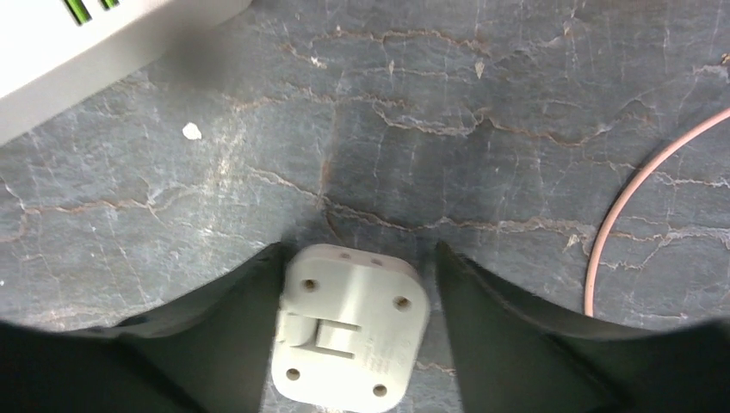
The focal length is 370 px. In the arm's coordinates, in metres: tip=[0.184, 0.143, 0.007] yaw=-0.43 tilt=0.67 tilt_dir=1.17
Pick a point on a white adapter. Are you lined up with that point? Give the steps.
White adapter: pixel (353, 311)
Going straight down, the gripper lands at: (360, 250)
Error right in the image ≈ -0.003 m
Error up in the image ≈ -0.020 m
Image right, in the arm's axes = (cos(yaw), sin(yaw)) = (cos(-0.43), sin(-0.43)) = (0.909, -0.417)
Image up, in the arm's axes = (-sin(yaw), cos(yaw)) = (0.417, 0.909)
Move = error right × image right + error up × image up = -0.003 × (0.909, -0.417) + (-0.020) × (0.417, 0.909) = (-0.011, -0.017) m
Goal = tip + move = (0.184, 0.143) + (-0.011, -0.017) = (0.173, 0.126) m
Length of the move = √((-0.011)² + (-0.017)²) = 0.02025 m
Lined up (within 0.02 m)? 0.02025 ≥ 0.02, so no
